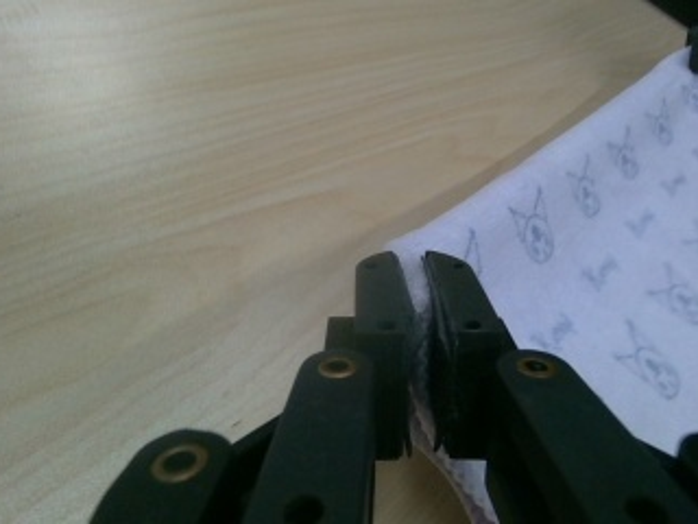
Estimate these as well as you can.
Tell me whether the cloth at x=668, y=243 is closer to the camera than the point at x=437, y=68. Yes or no?
Yes

Who's closer to the camera, the point at x=173, y=114 or the point at x=129, y=376? Answer in a sentence.
Of the point at x=173, y=114 and the point at x=129, y=376, nearest the camera position is the point at x=129, y=376.

How far away from the viewer does the point at x=487, y=129 sit? Answer in a sentence.
The distance between the lens and the point at x=487, y=129 is 236 mm.

Estimate depth: the point at x=496, y=62. Answer in a sentence.
From where the picture was taken, the point at x=496, y=62 is about 286 mm away.

